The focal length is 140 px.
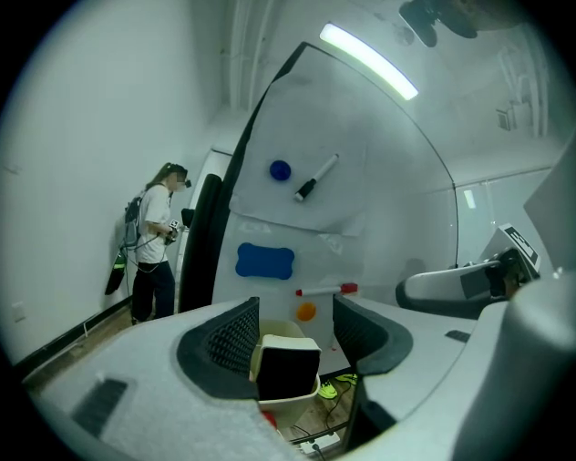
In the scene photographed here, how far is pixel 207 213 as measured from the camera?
0.149 m

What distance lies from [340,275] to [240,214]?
177 millimetres

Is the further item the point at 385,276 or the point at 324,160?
the point at 385,276

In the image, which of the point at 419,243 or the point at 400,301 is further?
the point at 419,243

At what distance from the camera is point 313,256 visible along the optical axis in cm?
19.5

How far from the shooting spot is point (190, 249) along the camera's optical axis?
0.140 m

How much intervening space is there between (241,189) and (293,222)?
79 mm

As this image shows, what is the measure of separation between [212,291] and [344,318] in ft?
0.501

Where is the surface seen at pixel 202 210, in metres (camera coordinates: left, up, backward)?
(0.099, 0.024, -0.145)

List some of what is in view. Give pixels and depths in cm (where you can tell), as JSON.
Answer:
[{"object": "black cap", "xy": [309, 185], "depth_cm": 18.8}, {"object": "small orange round magnet", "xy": [307, 311], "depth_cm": 18.4}, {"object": "smooth cream plastic box", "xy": [294, 402]}, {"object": "red cap", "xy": [350, 289], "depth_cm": 20.6}, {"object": "round blue magnet", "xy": [280, 170], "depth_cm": 17.8}]

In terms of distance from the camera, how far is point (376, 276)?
0.238 meters

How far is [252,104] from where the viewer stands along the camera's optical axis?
1.999 meters

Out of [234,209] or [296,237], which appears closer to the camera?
[234,209]

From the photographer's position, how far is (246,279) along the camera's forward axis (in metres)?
0.166

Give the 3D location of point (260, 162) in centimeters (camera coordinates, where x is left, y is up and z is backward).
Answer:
(3.8, 9.2, -17.4)

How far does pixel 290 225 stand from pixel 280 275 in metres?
0.067

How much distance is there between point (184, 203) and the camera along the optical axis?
188.6cm

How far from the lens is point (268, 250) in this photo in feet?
0.549
